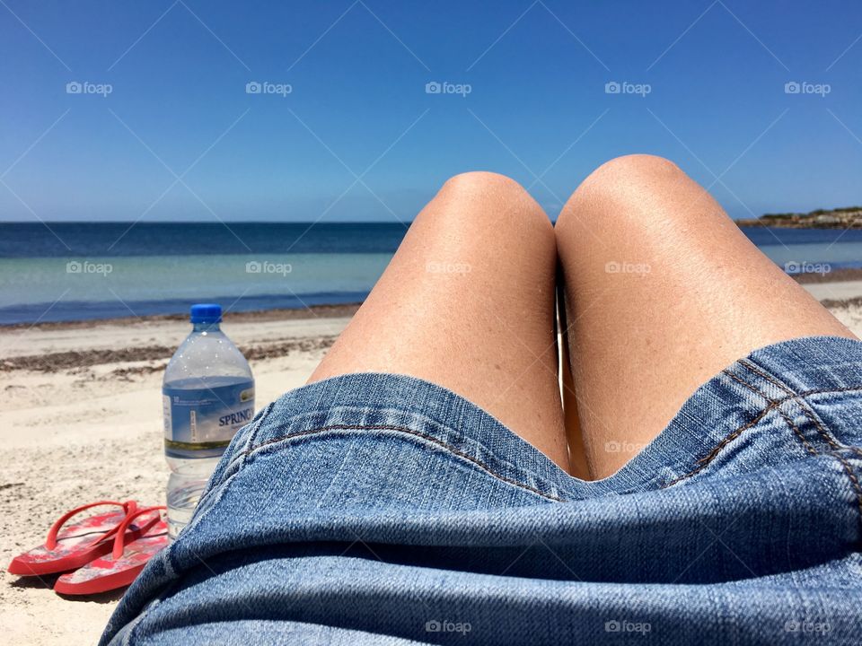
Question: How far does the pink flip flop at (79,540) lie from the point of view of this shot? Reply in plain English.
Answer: Somewhere near 94.4 cm.

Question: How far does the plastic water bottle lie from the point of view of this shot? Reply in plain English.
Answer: Somewhere near 95.0 cm.

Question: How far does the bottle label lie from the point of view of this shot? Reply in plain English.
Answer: Somewhere near 94.8 cm.

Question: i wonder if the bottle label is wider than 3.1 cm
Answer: Yes

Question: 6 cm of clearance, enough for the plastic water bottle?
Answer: No

